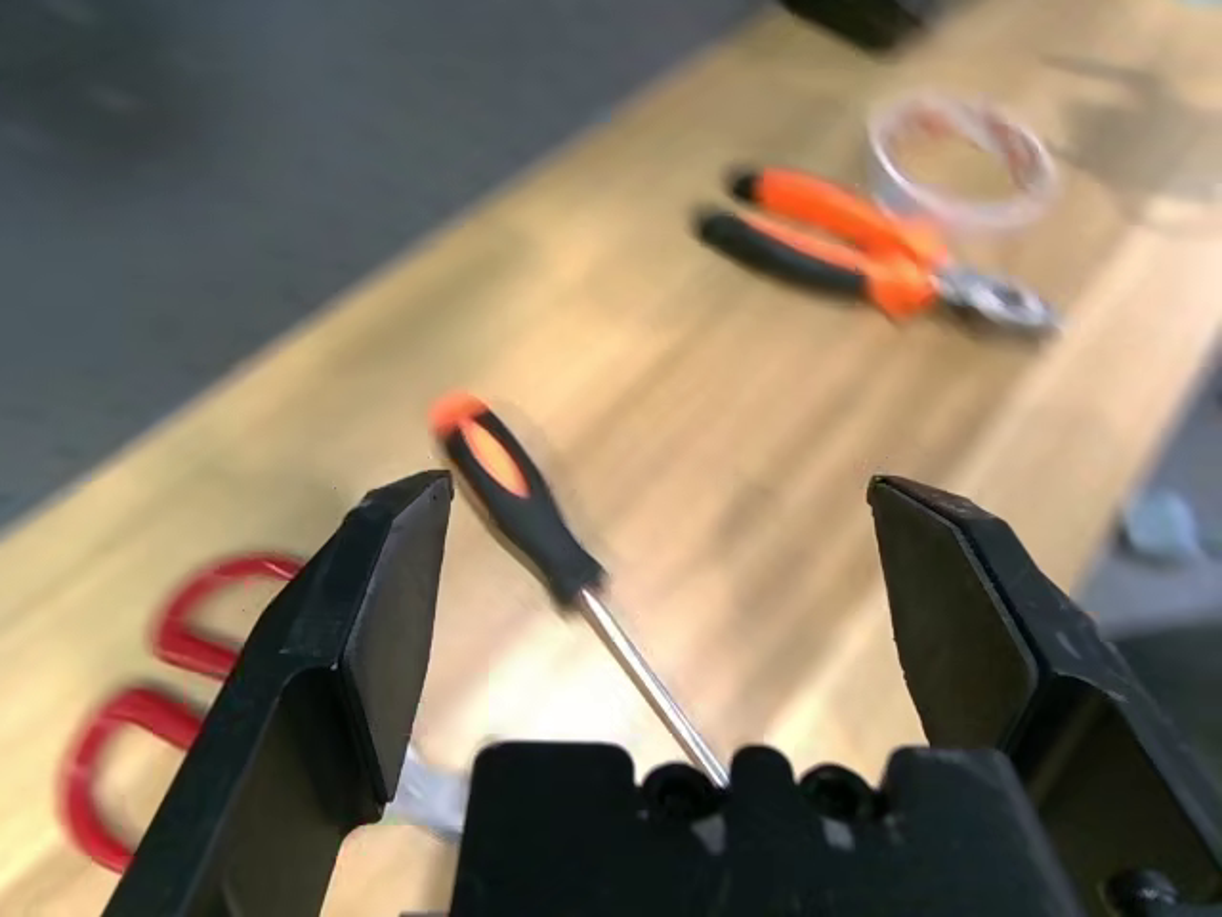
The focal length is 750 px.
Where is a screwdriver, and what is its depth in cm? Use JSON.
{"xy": [516, 501], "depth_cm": 25.4}
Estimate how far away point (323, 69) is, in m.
0.250
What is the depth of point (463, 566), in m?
0.261
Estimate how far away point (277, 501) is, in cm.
27.2
